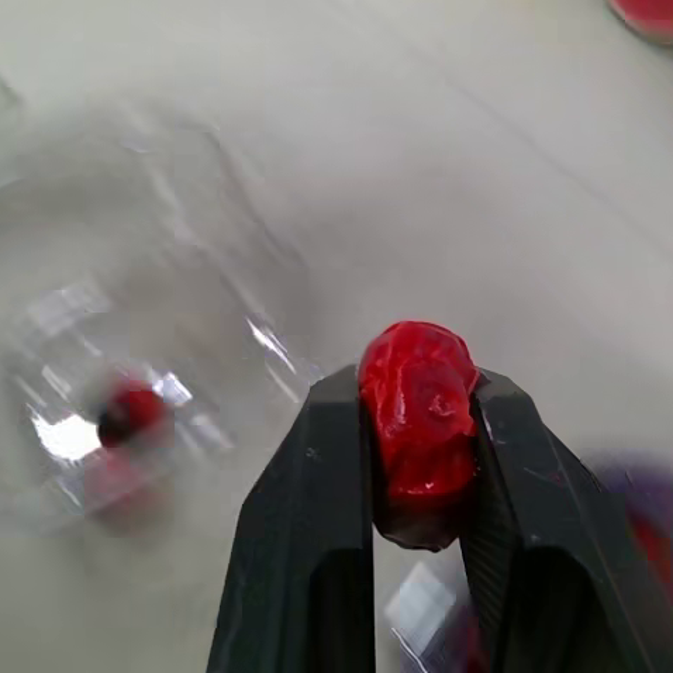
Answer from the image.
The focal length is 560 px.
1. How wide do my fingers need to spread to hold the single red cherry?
0.013 metres
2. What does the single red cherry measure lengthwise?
0.033 metres
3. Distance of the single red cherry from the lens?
0.072 metres
